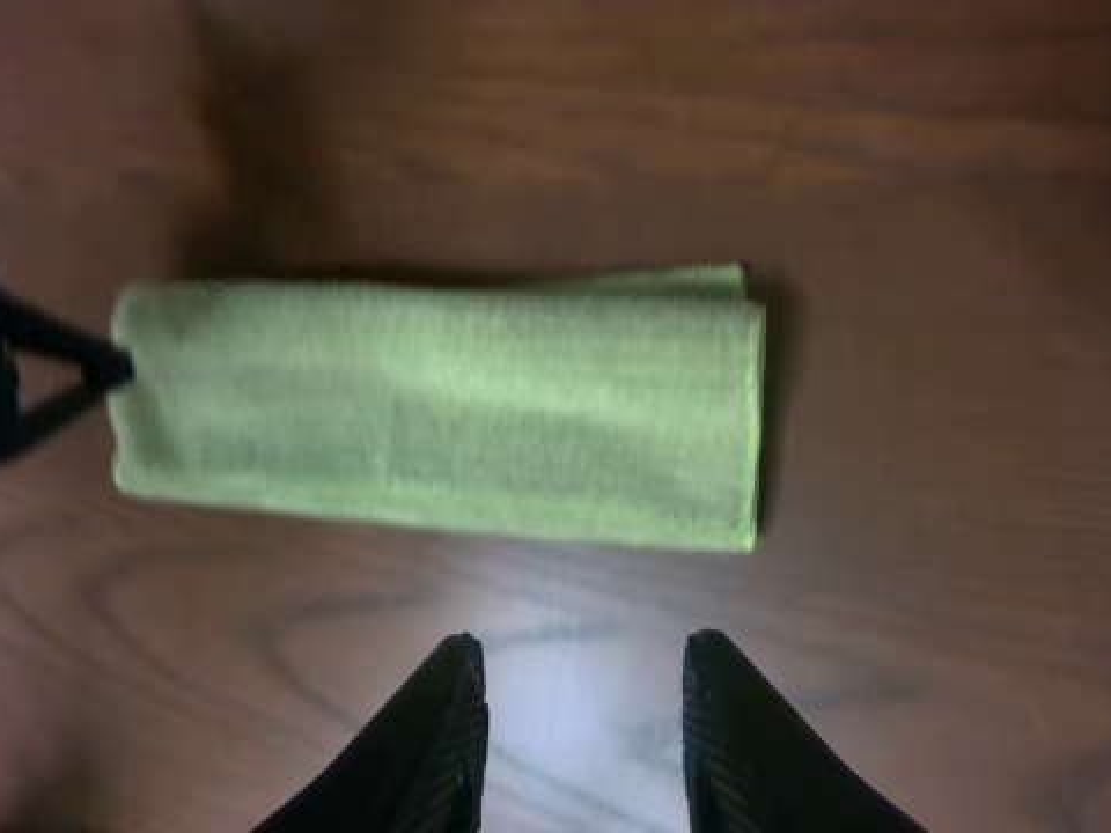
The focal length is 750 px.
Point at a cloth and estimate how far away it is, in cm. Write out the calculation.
Pixel: (531, 413)
Opposite edges: (437, 290), (437, 526)
Apparent span = 526 − 290 = 236 px
Real span ≈ 10.2 cm
Distance = focal length × real span / apparent span = 750 × 10.2 / 236 = 32.4 cm
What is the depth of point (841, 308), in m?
0.28
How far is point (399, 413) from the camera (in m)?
0.33
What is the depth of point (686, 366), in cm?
28.3
